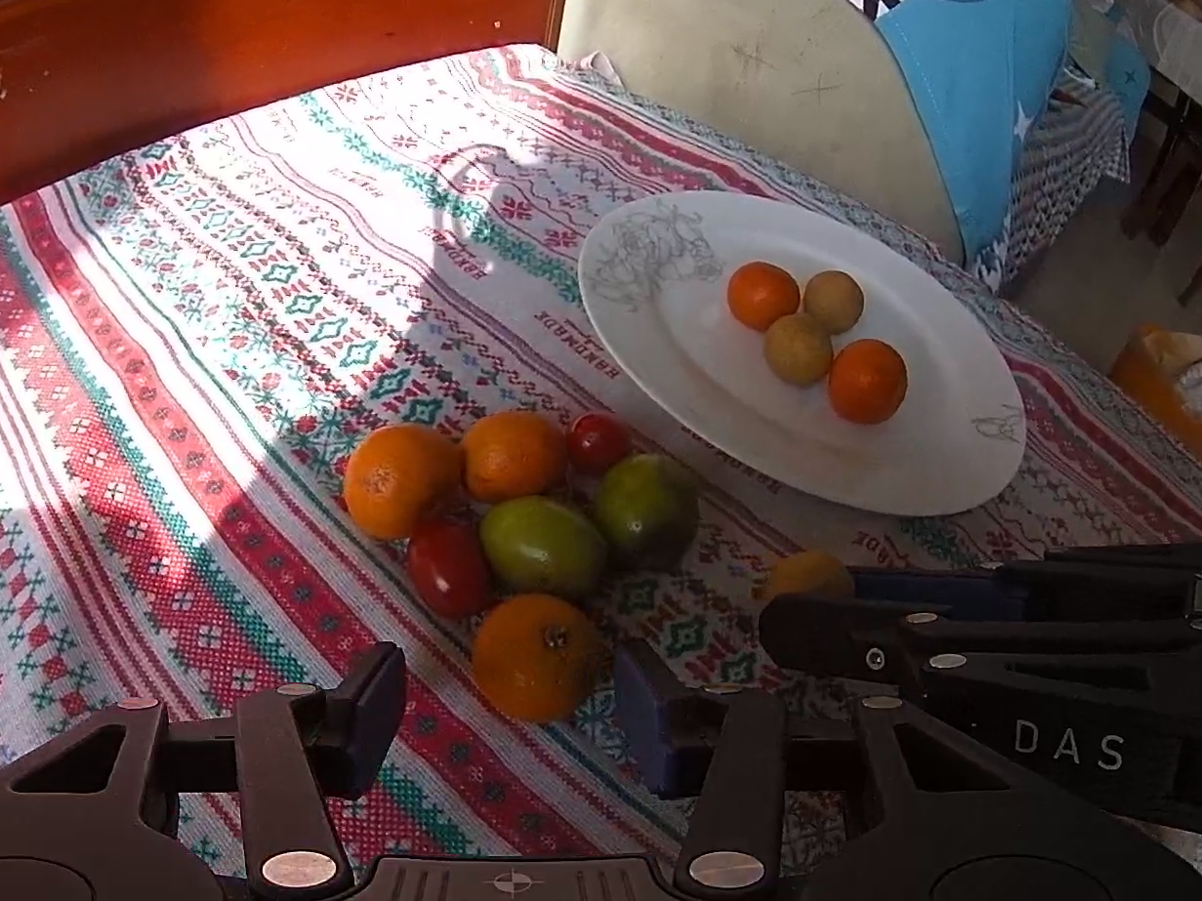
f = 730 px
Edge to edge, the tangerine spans 30mm.
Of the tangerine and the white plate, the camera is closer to the tangerine.
